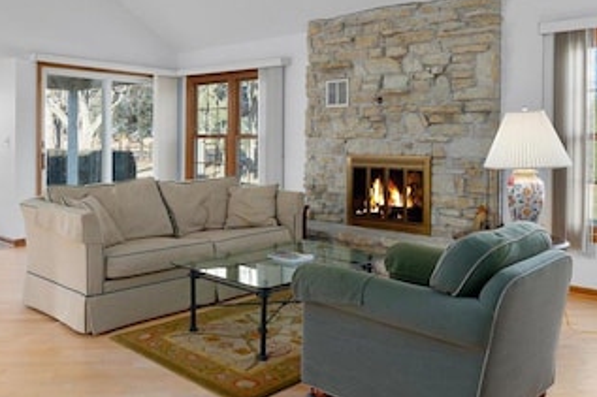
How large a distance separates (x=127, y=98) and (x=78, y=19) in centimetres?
122

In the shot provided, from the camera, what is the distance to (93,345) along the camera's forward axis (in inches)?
132

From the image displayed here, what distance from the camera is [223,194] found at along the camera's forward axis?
487cm

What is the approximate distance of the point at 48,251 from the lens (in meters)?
3.76

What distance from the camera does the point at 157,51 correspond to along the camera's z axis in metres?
7.17

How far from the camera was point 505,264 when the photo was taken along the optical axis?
2.24 m

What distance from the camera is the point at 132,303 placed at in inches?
144

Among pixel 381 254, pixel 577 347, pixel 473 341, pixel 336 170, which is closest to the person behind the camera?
pixel 473 341

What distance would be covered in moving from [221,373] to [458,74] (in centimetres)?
327

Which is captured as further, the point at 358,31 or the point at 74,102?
the point at 74,102

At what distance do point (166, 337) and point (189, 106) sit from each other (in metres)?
4.52

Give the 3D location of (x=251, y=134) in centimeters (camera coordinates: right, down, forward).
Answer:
(-58, -80, 673)

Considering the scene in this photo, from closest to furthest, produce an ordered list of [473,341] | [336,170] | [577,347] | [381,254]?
[473,341] < [577,347] < [381,254] < [336,170]

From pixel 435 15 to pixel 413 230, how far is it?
6.46ft

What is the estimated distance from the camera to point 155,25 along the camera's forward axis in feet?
22.6

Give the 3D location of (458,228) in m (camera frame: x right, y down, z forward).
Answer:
(1.39, 0.24, 4.96)

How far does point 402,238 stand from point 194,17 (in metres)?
3.51

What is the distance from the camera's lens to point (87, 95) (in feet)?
22.2

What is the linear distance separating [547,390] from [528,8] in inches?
123

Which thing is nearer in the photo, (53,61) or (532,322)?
(532,322)

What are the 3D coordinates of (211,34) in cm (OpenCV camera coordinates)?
(-107, -203, 665)

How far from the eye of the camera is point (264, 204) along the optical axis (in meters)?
4.83

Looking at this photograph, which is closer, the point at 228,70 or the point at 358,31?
the point at 358,31
